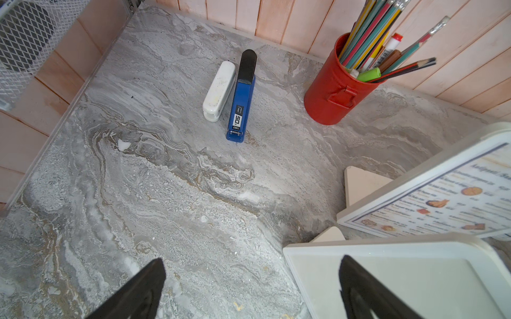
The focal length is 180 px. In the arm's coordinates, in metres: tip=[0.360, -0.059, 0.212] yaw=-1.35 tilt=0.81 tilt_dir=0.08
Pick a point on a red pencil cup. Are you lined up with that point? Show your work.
Red pencil cup: pixel (336, 92)
Spot straight below the gripper: (232, 240)
Gap right in the image ≈ 0.154 m
Gap up in the image ≈ 0.210 m
Image right, in the arm's axes = (cos(yaw), sin(yaw)) = (cos(-1.35), sin(-1.35)) = (0.219, -0.976)
Image up, in the arm's axes = (-sin(yaw), cos(yaw)) = (0.976, 0.219)
Move = gap right × image right + gap up × image up = 0.154 × (0.219, -0.976) + 0.210 × (0.976, 0.219) = (0.239, -0.104) m
Goal = tip + move = (0.360, -0.059) + (0.239, -0.104) = (0.599, -0.163) m
Distance to move = √(0.239² + (-0.104)²) = 0.261 m
Lined up (within 0.02 m)? 0.261 ≥ 0.02, so no
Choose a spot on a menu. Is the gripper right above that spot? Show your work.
Menu: pixel (462, 202)
Spot straight below the gripper: (232, 240)
Gap right in the image ≈ 0.250 m
Gap up in the image ≈ 0.043 m
Image right, in the arm's axes = (cos(yaw), sin(yaw)) = (cos(-1.35), sin(-1.35)) = (0.219, -0.976)
Image up, in the arm's axes = (-sin(yaw), cos(yaw)) = (0.976, 0.219)
Move = gap right × image right + gap up × image up = 0.250 × (0.219, -0.976) + 0.043 × (0.976, 0.219) = (0.097, -0.235) m
Goal = tip + move = (0.360, -0.059) + (0.097, -0.235) = (0.457, -0.294) m
Distance to move = √(0.097² + (-0.235)²) = 0.254 m
Lined up (within 0.02 m)? 0.254 ≥ 0.02, so no
